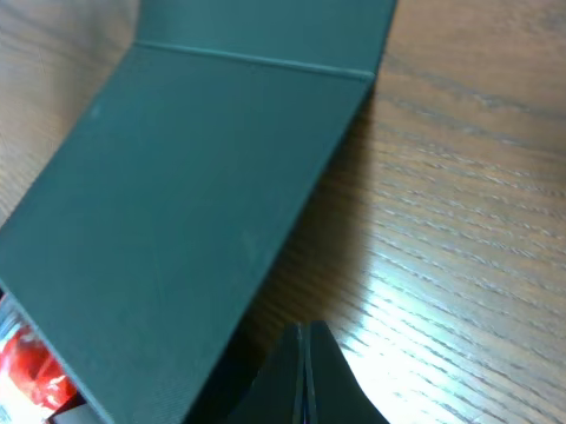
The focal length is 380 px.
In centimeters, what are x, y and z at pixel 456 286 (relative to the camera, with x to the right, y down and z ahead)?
(6.8, 2.9, 14.7)

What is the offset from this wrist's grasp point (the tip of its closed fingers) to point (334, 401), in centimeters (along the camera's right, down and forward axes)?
(0.4, -0.6, -3.8)

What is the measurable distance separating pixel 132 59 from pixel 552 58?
0.251m

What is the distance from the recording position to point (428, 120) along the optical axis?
152 mm

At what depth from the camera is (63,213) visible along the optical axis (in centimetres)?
23.4

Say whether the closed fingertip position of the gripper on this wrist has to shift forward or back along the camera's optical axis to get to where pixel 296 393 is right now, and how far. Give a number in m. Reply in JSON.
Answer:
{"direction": "back", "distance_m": 0.032}

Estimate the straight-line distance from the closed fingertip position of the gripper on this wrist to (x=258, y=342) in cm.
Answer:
12.7

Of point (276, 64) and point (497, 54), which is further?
point (276, 64)

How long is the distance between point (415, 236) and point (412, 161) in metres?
0.031

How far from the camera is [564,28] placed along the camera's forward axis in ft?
0.401

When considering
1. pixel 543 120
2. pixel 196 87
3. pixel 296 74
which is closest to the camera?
pixel 543 120

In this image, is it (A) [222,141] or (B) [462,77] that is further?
(A) [222,141]

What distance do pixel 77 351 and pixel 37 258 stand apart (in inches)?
3.01

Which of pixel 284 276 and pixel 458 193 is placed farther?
pixel 284 276

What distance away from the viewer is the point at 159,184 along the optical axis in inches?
8.01

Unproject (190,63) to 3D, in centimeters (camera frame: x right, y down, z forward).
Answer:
(-5.6, -9.1, 23.5)

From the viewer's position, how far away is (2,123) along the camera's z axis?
0.459 metres

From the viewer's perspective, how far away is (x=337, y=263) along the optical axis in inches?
7.13

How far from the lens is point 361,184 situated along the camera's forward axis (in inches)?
6.75

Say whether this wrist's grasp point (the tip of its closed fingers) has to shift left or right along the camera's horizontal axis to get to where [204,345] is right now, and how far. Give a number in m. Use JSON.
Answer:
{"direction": "left", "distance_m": 0.034}

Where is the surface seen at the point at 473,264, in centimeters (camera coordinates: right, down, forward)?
(7.3, 2.0, 14.3)

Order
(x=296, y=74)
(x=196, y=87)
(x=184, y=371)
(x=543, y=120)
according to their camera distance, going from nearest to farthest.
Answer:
(x=543, y=120) < (x=184, y=371) < (x=296, y=74) < (x=196, y=87)

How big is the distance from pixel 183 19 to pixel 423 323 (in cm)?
22.6

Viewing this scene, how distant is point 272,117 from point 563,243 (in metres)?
0.128

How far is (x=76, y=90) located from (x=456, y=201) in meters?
0.334

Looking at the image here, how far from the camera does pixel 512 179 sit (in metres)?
0.133

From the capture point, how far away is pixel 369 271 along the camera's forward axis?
170 millimetres
